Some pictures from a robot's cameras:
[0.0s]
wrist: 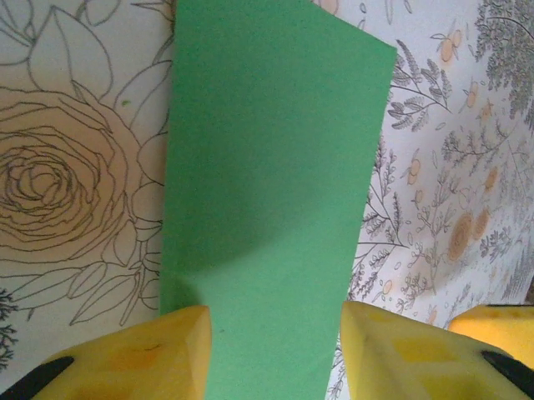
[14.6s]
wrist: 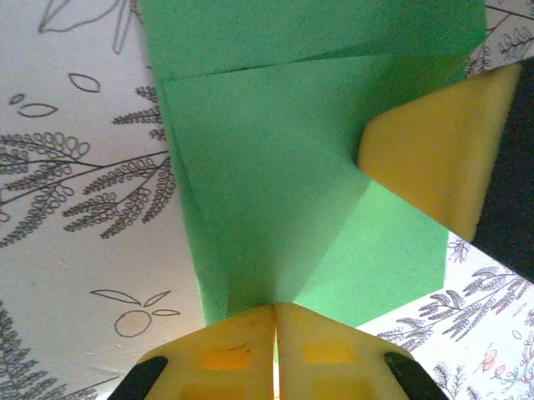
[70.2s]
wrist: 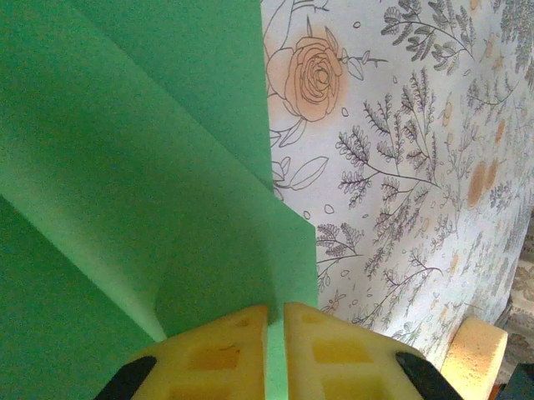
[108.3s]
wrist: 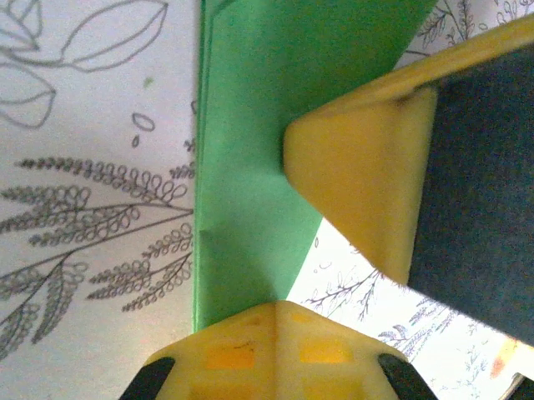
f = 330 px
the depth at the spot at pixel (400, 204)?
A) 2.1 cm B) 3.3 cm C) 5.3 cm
C
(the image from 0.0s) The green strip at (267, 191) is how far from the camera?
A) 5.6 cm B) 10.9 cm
B
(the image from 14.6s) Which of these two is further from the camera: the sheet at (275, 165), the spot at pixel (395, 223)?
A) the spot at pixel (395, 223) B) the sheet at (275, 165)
A
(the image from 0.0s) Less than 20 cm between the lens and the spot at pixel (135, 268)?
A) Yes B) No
A
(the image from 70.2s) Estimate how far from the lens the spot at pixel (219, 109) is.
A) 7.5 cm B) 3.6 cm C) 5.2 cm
A
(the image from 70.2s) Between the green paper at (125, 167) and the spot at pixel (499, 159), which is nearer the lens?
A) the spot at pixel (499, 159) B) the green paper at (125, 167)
B
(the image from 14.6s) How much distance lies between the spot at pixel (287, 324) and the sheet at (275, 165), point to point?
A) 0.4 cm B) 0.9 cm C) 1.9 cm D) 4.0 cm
D
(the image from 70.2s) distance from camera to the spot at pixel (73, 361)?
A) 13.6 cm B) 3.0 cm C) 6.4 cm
C
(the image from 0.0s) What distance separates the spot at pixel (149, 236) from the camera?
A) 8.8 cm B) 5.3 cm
A
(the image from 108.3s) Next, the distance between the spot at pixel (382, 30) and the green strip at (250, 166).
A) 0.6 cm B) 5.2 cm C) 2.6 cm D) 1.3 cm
B
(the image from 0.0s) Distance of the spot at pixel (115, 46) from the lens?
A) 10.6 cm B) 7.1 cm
B
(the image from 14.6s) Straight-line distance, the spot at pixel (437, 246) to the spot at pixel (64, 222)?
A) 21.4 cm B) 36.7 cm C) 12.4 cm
C
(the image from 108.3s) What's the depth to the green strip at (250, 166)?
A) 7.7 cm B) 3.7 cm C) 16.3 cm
A
